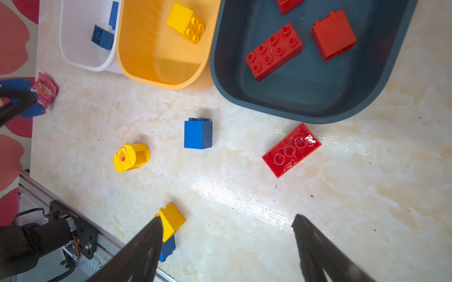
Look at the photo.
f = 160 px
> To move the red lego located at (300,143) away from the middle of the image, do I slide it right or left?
right
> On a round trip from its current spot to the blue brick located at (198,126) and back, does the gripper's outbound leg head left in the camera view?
yes
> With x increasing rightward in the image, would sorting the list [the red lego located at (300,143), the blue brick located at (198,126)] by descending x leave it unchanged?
yes
